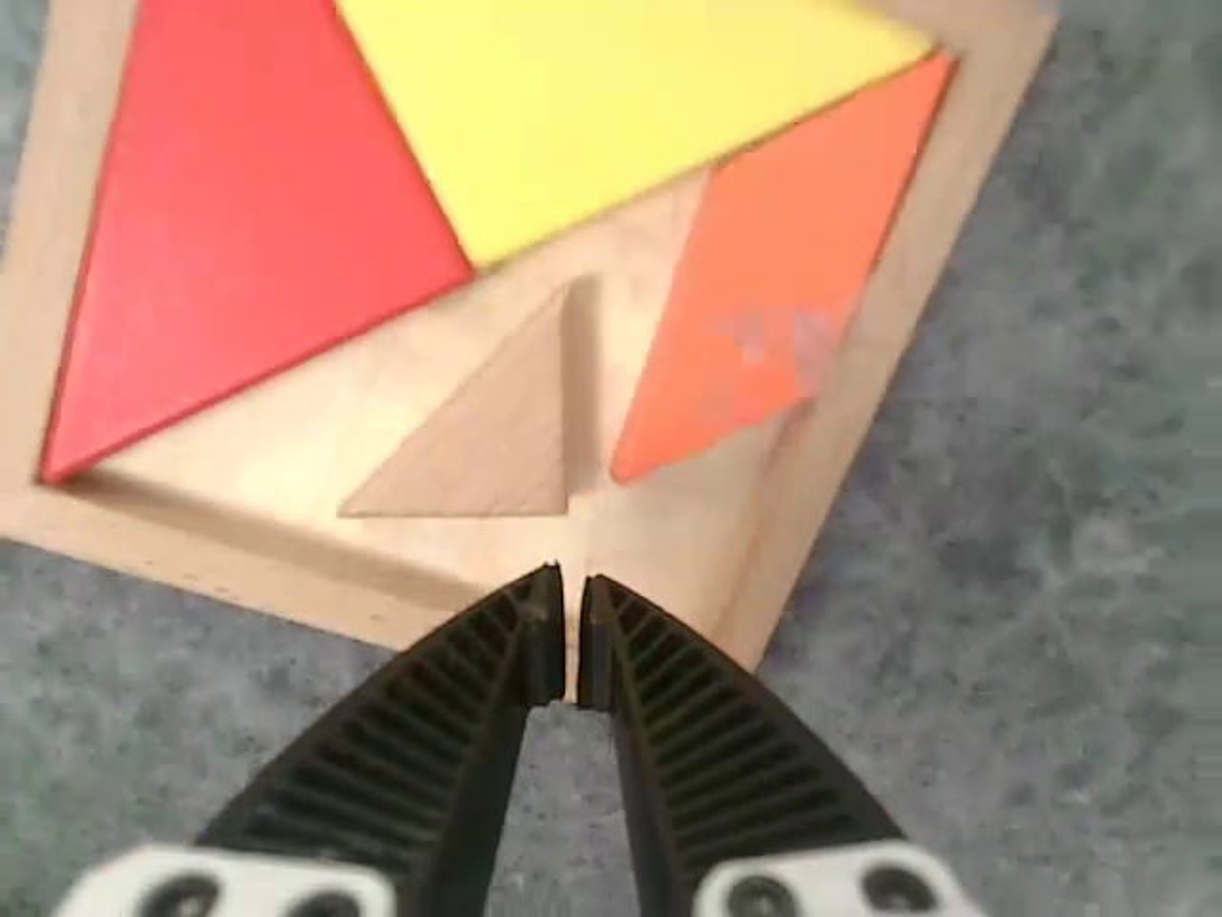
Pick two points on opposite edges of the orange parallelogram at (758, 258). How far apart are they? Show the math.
Real size ≈ 2.7 cm
Endpoints: (692, 232), (860, 298)
Size in pixels = sqrt((860 - 692)^2 + (298 - 232)^2) = 180 px
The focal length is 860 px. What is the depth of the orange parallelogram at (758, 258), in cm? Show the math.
Distance from the camera = focal length * real size / size in pixels = 860 * 2.7 / 180 = 12.9 cm
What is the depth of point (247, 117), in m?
0.113
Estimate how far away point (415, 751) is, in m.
0.090
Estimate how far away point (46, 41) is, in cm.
10.9
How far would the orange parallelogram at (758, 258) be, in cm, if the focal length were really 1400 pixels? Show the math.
Distance from the camera = focal length * real size / size in pixels = 1400 * 2.7 / 180 = 21.0 cm
